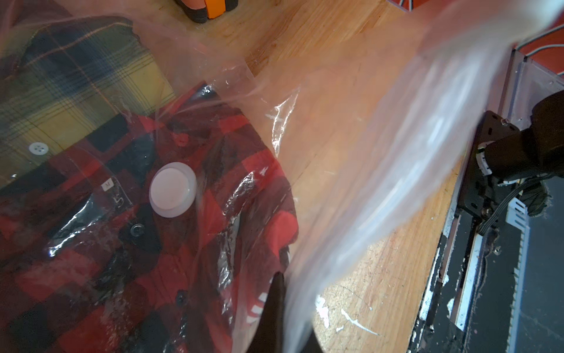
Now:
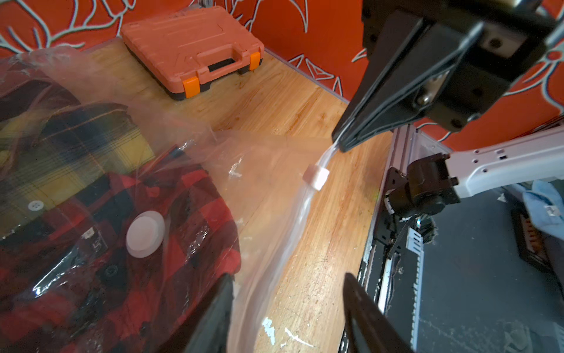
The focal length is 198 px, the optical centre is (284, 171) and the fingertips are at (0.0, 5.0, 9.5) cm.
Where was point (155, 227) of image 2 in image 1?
[185, 183]
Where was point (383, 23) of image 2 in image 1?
out of view
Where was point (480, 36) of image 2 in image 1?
out of view
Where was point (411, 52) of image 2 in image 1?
out of view
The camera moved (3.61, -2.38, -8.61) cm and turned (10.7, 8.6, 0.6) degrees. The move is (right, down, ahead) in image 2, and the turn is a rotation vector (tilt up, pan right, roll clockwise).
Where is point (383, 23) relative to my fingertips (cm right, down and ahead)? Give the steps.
Match in image 1: out of view, so can't triangulate
Depth ~ 14.7 cm
Right of the camera ~ 7.3 cm
Down from the camera ~ -10.3 cm
Offset = (right, down, depth) - fingertips = (7.3, -10.3, 14.7) - (0.0, 5.0, 9.5) = (7.3, -15.3, 5.2) cm
Would closing now pinch that exact spot? no
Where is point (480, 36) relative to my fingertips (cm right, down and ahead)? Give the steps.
Match in image 1: out of view, so can't triangulate
Depth ~ 11.4 cm
Right of the camera ~ 11.3 cm
Down from the camera ~ -7.3 cm
Offset = (right, down, depth) - fingertips = (11.3, -7.3, 11.4) - (0.0, 5.0, 9.5) = (11.3, -12.3, 1.9) cm
Would closing now pinch that exact spot? no
